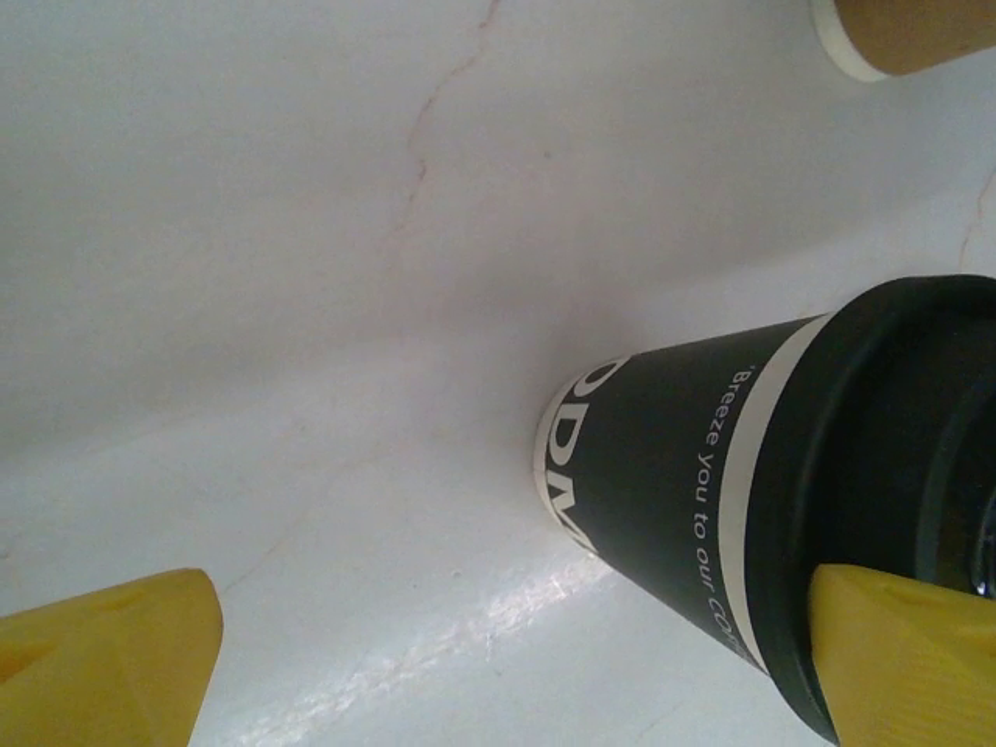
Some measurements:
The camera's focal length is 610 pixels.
Operator: Teleop check: in the wrist view, should I jog up or down to line up with the brown cup, and how far? (in centimeters)
Robot: 8.7cm up
Operator: Tool tip moves 29cm along its heading. Still short of the brown cup afterwards? Yes or no?
Robot: no
Operator: Left/right offset of the brown cup with respect to the end effector? (in centimeters)
Robot: 14.7cm right
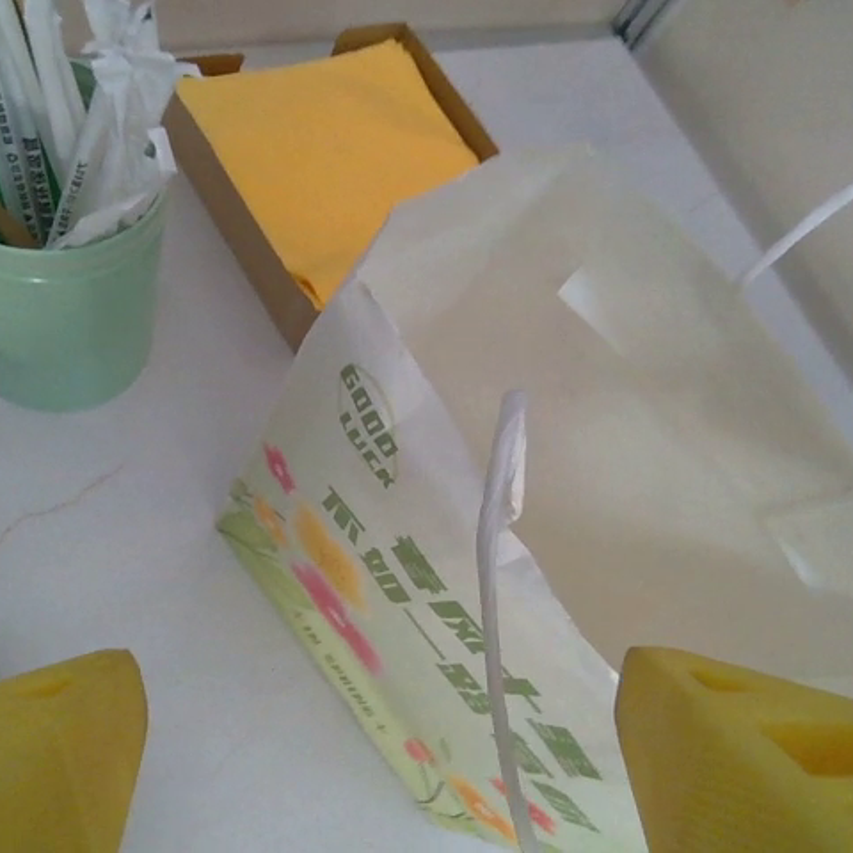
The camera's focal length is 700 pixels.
Operator: Tool tip moves 54cm along its heading. Still short of the mint-green cup afterwards? Yes or no?
Robot: no
Operator: Left/right offset of the mint-green cup with respect to the end effector? (in centimeters)
Robot: 14.5cm left
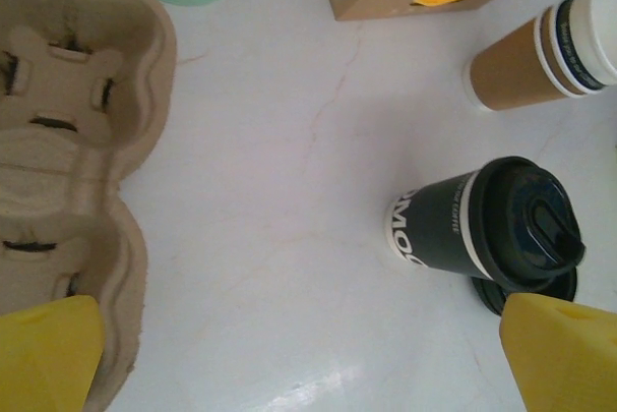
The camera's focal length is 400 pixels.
Operator: Tool tip moves 6cm along its heading. Still short of the black cup at column 498, row 223 afterwards? Yes or no?
Robot: yes
Operator: Left/right offset of the black cup at column 498, row 223 with respect to the end effector? (in centimeters)
Robot: 12.2cm right
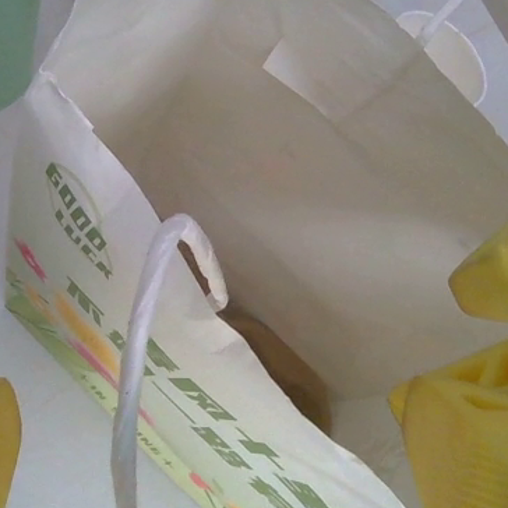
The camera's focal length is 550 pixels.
Operator: Tool tip moves 9cm along its heading. Still short of the white handle at column 180, row 226 afterwards? Yes or no?
Robot: no
Operator: Left/right offset of the white handle at column 180, row 226 with respect to the end effector? (in centimeters)
Robot: 0.7cm left
